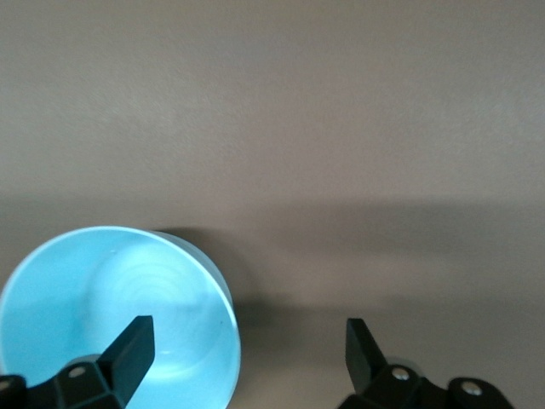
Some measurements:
Does reaching the blue bowl near column 119, row 307 mean moving the hand left or right?
Left
